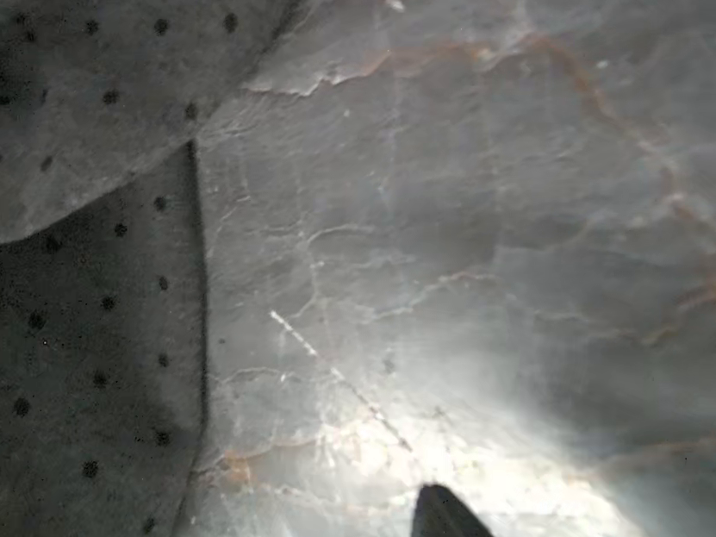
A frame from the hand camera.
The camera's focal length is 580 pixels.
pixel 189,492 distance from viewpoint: 0.177 m
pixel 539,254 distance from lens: 0.118 m
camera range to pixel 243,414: 0.161 m
